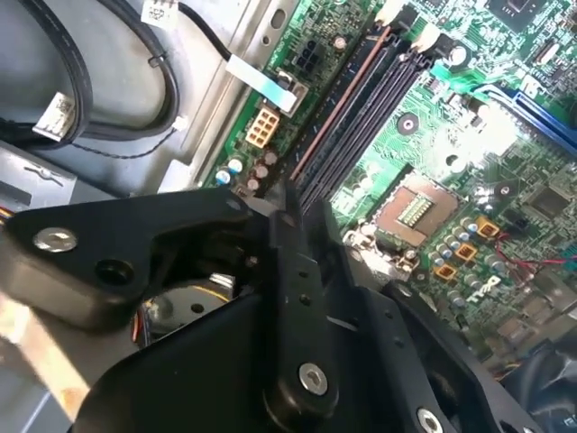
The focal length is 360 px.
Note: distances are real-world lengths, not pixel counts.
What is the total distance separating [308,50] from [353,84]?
0.099ft

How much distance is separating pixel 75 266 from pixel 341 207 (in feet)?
0.553

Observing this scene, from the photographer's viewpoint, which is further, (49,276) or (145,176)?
(145,176)

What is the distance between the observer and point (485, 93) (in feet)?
0.567

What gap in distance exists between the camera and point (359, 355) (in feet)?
0.263

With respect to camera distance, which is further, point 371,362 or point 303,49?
point 303,49

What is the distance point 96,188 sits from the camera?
21.3cm

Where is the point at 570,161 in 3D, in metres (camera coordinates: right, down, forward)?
(0.161, -0.031, 0.202)

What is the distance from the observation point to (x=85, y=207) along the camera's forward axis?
3.06 inches

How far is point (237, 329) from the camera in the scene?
7.5 cm

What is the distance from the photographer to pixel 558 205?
21.2 centimetres

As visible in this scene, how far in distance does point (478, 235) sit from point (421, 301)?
0.445ft

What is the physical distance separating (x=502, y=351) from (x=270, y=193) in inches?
7.83

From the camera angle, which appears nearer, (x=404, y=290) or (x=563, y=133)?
(x=404, y=290)

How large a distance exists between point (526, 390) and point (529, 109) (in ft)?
0.516

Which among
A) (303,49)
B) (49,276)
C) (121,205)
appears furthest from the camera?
(303,49)

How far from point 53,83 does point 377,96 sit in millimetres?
175

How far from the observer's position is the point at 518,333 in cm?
25.2

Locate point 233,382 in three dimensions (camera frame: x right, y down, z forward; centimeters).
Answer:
(-1.0, 3.0, 6.4)

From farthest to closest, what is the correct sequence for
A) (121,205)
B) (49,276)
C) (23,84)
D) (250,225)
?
1. (23,84)
2. (250,225)
3. (121,205)
4. (49,276)

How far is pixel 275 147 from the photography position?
190 millimetres

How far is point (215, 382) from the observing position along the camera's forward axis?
6.2cm

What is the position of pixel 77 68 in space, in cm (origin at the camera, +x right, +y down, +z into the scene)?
(-9.9, -7.0, 16.6)
